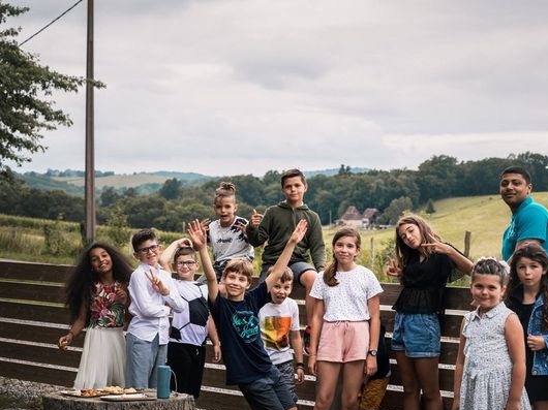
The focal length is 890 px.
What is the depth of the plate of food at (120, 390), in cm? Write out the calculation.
Endpoints: (102, 390), (137, 390)
True size: about 26.9 cm
Size in the image = 137 - 102 = 35 px
Distance from the camera = focal length * true size / size in the image = 890 * 26.9 / 35 = 684.0 cm
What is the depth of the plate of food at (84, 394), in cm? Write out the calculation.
Endpoints: (60, 393), (103, 394)
True size: about 32.8 cm
Size in the image = sqrt((103 - 60)^2 + (394 - 393)^2) = 43 px
Distance from the camera = focal length * true size / size in the image = 890 * 32.8 / 43 = 678.9 cm
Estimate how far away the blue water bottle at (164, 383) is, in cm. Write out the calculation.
Endpoints: (164, 364), (163, 398)
True size: about 24.8 cm
Size in the image = sqrt((164 - 163)^2 + (398 - 364)^2) = 34 px
Distance from the camera = focal length * true size / size in the image = 890 * 24.8 / 34 = 649.2 cm
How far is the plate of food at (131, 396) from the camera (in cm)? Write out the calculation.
Endpoints: (99, 398), (155, 395)
True size: about 40.7 cm
Size in the image = sqrt((155 - 99)^2 + (398 - 395)^2) = 56 px
Distance from the camera = focal length * true size / size in the image = 890 * 40.7 / 56 = 646.8 cm
